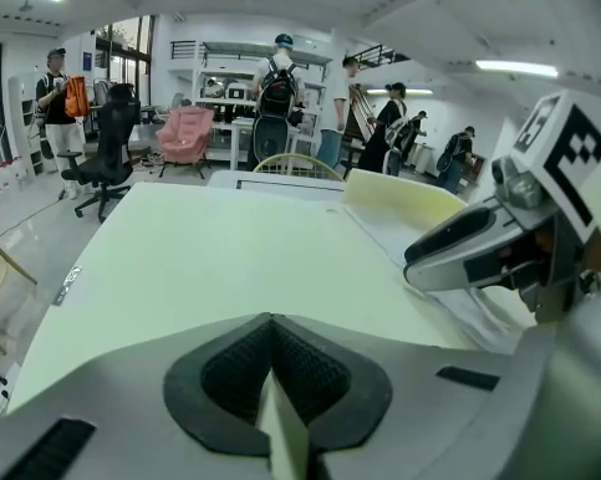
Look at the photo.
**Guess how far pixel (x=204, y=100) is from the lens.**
1.86 m

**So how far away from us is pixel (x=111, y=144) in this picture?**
0.84 m

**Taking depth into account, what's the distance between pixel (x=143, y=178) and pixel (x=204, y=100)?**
1.33 m

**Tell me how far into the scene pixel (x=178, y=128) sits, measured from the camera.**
1.91 m

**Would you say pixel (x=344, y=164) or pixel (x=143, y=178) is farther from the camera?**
Pixel (x=344, y=164)

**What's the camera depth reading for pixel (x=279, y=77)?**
1.21 m

